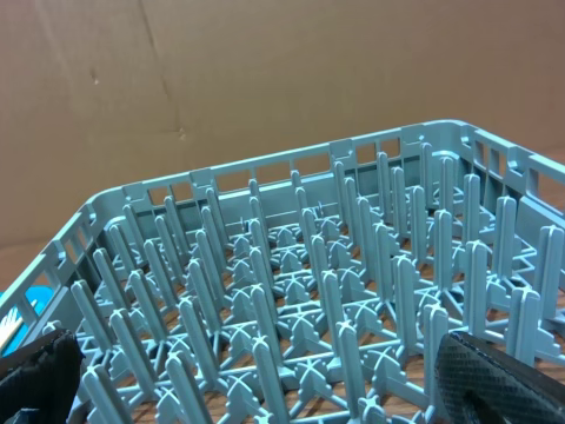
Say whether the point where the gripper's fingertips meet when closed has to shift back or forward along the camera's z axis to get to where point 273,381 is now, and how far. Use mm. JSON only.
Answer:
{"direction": "forward", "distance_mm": 139}

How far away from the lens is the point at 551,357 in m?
0.272

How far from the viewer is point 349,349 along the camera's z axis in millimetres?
226

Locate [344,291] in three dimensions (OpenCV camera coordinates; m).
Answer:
(0.057, 0.075, 0.364)

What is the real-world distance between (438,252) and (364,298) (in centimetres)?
7.7

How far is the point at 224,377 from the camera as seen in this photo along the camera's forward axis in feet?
0.983

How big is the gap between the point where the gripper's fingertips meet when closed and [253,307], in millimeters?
265

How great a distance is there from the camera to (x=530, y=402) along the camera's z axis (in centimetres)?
6.7

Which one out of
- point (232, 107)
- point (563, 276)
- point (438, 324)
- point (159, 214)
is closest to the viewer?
point (438, 324)

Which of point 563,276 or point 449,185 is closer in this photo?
point 563,276

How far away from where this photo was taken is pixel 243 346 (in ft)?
1.052

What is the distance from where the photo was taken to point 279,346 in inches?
12.34

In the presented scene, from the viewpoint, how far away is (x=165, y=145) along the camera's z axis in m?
0.588

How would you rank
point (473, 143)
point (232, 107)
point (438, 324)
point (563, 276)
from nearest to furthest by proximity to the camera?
1. point (438, 324)
2. point (563, 276)
3. point (473, 143)
4. point (232, 107)

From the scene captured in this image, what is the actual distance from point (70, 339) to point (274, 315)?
0.281 meters

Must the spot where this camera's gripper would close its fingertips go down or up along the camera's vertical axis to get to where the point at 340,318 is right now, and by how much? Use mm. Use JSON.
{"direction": "down", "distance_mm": 46}

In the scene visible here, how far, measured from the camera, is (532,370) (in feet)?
0.241

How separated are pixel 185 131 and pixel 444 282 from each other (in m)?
0.418

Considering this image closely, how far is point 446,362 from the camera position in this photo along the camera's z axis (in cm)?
9.4

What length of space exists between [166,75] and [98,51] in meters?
0.101

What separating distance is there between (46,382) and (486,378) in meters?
0.091

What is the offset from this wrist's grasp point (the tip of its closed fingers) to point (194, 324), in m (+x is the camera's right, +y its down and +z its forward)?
(-0.059, 0.049, 0.184)

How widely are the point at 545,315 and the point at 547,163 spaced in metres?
0.127

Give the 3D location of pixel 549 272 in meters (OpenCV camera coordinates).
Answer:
(0.193, 0.044, 0.288)

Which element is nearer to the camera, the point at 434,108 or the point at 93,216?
the point at 93,216

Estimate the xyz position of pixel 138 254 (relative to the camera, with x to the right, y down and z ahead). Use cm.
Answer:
(-18.7, 5.6, 48.4)
